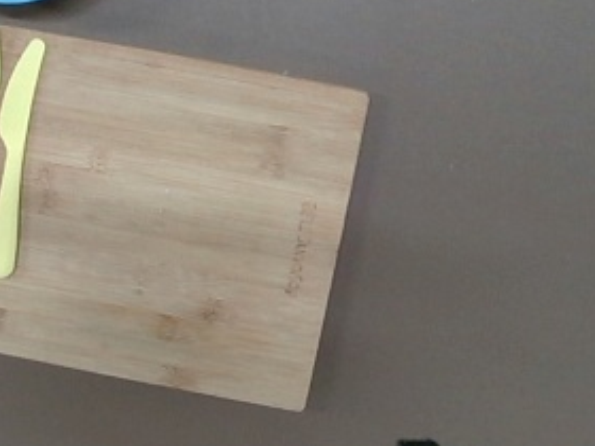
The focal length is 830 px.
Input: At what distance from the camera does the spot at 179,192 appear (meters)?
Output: 0.582
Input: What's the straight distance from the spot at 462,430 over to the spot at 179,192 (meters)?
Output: 0.275
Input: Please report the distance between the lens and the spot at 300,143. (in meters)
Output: 0.578
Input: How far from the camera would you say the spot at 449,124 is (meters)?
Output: 0.593
